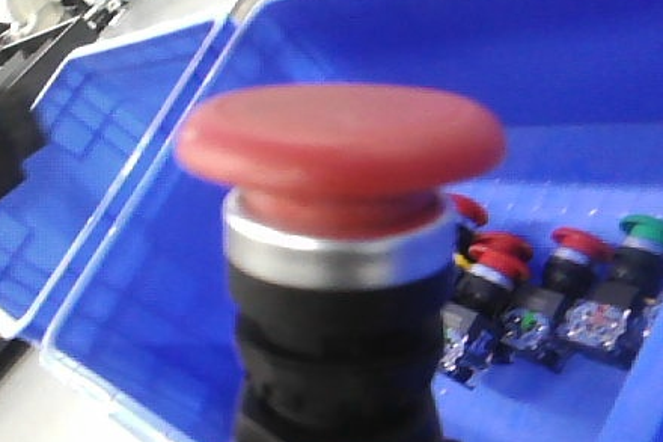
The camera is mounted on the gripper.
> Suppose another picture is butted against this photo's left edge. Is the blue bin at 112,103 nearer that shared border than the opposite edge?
yes
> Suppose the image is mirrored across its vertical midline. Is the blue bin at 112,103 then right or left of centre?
right
